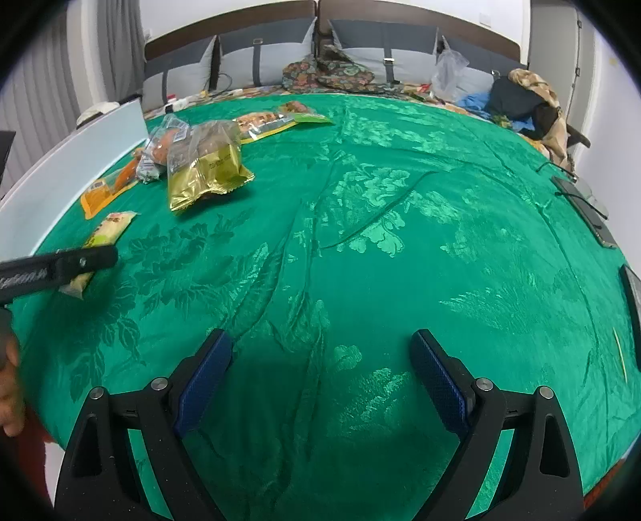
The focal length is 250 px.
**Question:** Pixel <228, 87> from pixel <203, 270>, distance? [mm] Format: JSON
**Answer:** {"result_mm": 1377}

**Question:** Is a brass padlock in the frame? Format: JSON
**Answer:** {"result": false}

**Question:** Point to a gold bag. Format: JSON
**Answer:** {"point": [204, 168]}

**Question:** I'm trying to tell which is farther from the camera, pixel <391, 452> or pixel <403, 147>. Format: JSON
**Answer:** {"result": "pixel <403, 147>"}

